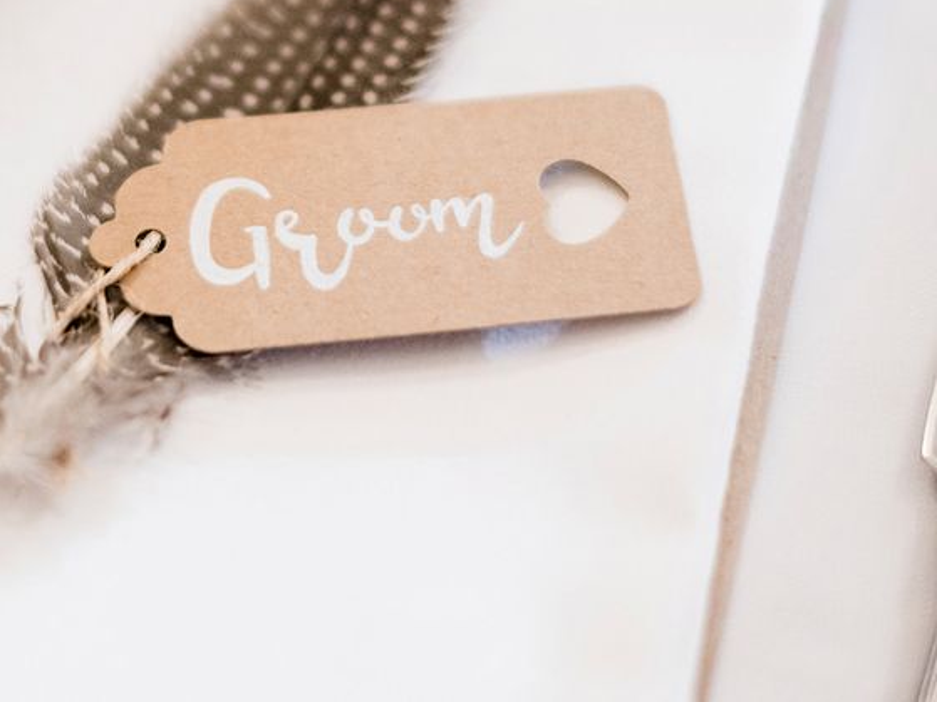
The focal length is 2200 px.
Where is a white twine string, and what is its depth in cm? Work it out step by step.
Pixel: (103, 300)
Endpoints: (59, 342), (156, 230)
Size in pixels = sqrt((156 - 59)**2 + (342 - 230)**2) = 148 px
Actual size ~ 2.0 cm
Distance from the camera = focal length * actual size / size in pixels = 2200 * 2.0 / 148 = 29.7 cm
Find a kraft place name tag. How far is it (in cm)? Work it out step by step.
Pixel: (403, 218)
Endpoints: (91, 243), (684, 203)
Size in pixels = sqrt((684 - 91)**2 + (243 - 203)**2) = 594 px
Actual size ~ 8.0 cm
Distance from the camera = focal length * actual size / size in pixels = 2200 * 8.0 / 594 = 29.6 cm
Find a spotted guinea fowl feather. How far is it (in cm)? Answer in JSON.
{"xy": [240, 62], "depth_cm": 31.9}
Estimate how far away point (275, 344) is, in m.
0.286
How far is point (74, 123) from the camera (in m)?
0.314
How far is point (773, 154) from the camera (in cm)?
30.7
